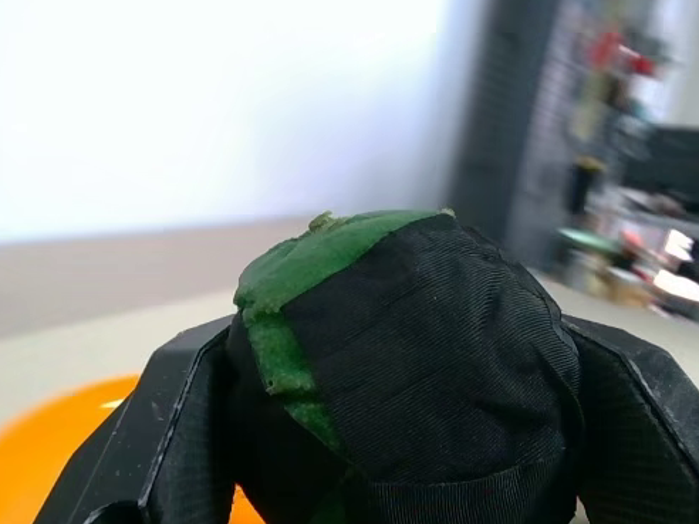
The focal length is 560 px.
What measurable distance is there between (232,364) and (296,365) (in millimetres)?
14

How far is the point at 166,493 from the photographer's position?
61mm

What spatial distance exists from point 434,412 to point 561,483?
2.2 centimetres

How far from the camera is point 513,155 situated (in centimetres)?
99.6

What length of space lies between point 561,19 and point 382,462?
1041 millimetres

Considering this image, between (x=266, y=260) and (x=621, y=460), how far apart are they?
0.056 m

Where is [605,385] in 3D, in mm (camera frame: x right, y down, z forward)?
(35, 17, 76)

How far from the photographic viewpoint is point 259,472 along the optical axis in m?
0.075

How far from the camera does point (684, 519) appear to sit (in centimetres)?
6.1

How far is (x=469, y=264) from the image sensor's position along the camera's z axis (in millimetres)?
78

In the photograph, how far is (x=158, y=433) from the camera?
2.53 inches

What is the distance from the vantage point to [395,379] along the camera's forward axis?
6.8 centimetres

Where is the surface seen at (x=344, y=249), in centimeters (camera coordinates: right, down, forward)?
(-0.1, -0.2, 7.8)

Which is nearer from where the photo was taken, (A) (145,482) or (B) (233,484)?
(A) (145,482)

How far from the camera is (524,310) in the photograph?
0.077 meters

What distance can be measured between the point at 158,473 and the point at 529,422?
0.046m

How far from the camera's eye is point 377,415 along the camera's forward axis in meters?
0.067

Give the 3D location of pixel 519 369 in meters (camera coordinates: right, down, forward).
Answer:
(0.022, 0.014, 0.073)

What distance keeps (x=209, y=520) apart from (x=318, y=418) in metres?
0.023
